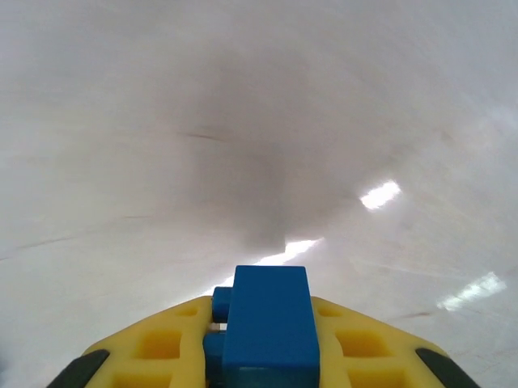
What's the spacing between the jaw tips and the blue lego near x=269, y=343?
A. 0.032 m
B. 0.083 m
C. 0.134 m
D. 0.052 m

A

